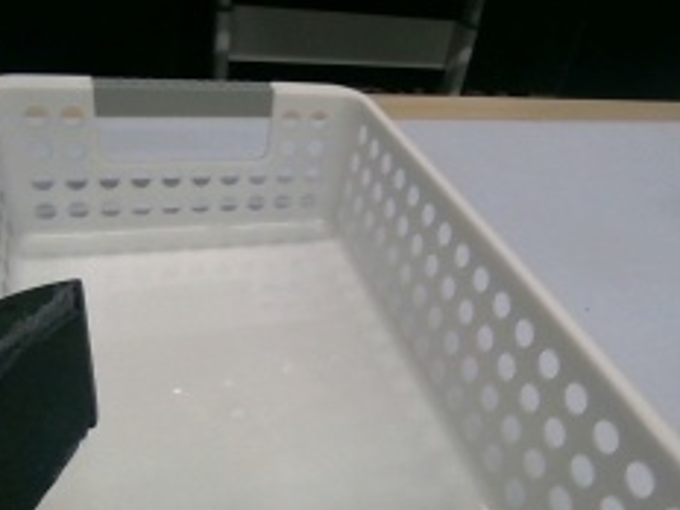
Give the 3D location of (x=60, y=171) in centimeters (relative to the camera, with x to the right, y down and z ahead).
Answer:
(-12.6, -3.7, 28.7)

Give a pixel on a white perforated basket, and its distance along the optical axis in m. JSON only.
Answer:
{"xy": [312, 350], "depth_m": 0.276}

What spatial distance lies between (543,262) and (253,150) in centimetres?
17.6

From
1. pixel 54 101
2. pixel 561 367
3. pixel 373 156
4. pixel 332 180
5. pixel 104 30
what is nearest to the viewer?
pixel 561 367

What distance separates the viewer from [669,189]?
47.3cm

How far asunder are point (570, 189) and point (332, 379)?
10.41 inches

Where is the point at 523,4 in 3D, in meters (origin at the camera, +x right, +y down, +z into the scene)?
(0.672, -0.917, 2.324)

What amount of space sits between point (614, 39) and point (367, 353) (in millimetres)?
1656

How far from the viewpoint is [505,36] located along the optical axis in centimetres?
238.3

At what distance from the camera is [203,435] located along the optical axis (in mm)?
232

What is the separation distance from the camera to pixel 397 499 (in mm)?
222

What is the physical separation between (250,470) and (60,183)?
0.521 ft

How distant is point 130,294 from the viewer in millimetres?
286

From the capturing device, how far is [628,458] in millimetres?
166

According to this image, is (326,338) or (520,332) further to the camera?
(326,338)

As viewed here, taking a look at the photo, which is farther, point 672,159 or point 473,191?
point 672,159

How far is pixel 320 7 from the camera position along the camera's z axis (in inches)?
73.13

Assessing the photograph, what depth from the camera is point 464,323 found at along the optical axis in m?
0.236
